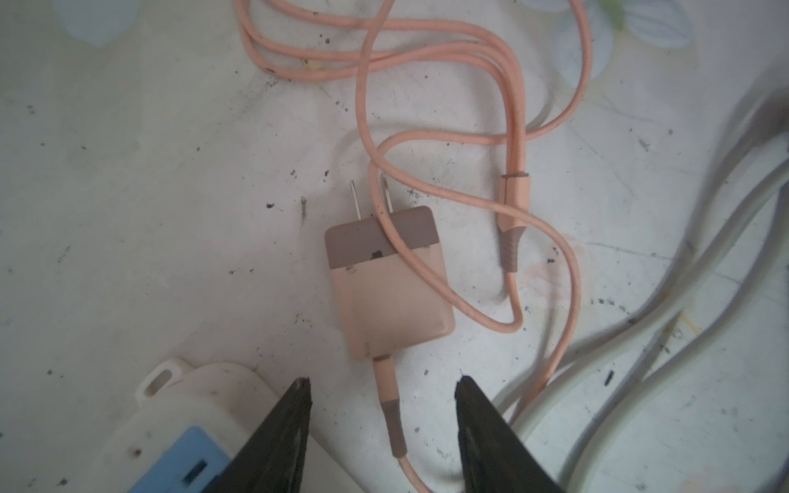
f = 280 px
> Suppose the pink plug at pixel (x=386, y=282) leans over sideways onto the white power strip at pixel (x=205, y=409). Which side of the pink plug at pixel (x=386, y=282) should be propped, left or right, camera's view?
Left.
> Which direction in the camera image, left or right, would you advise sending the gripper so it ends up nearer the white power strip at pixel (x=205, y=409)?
Left.
